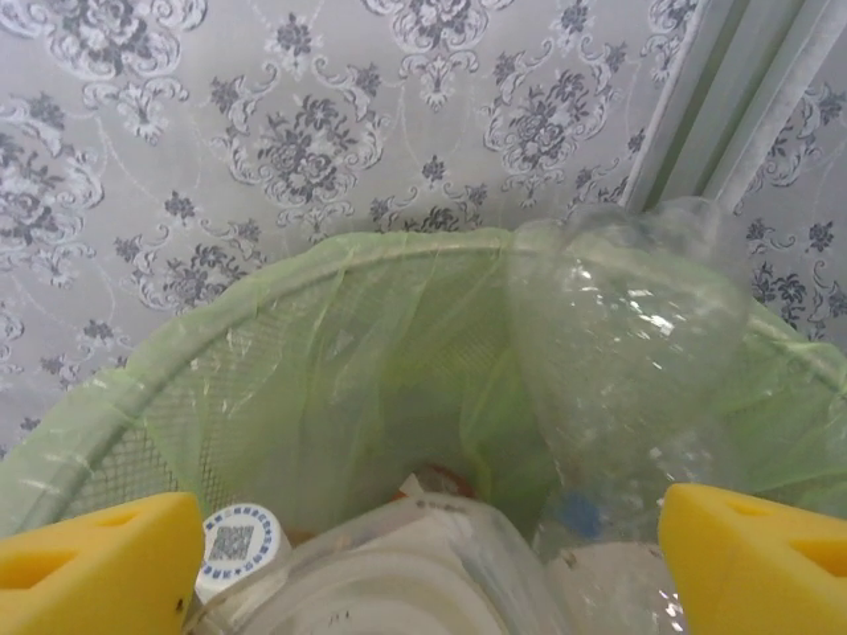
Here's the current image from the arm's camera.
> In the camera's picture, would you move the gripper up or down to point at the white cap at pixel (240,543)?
down
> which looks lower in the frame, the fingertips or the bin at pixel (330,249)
the fingertips
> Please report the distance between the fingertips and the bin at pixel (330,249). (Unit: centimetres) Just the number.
12.1
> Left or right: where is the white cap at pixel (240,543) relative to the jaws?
left
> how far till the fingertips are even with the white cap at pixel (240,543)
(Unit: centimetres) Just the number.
4.9
